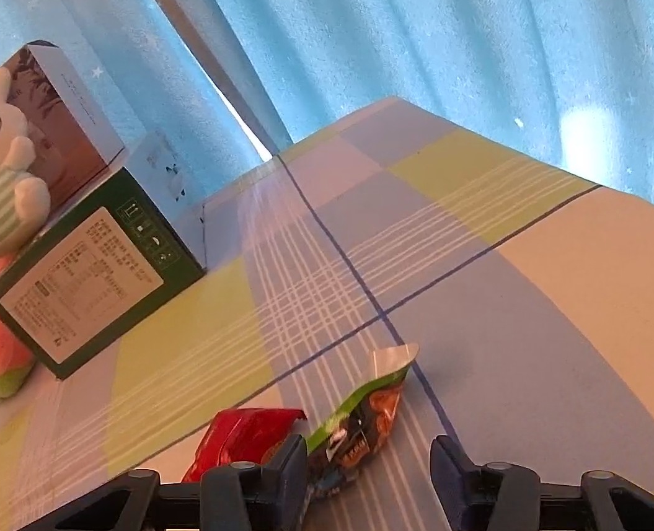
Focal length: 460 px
[INFO] d(the red packet near (244, 433), the green packet near (363, 408)): 5.8 centimeters
[INFO] 3D distance between the point at (409, 489) and the point at (602, 45): 70.5 centimeters
[INFO] depth of the green packet near (363, 408): 19.0 centimeters
[INFO] the red packet near (244, 433) camera depth: 20.3 centimeters
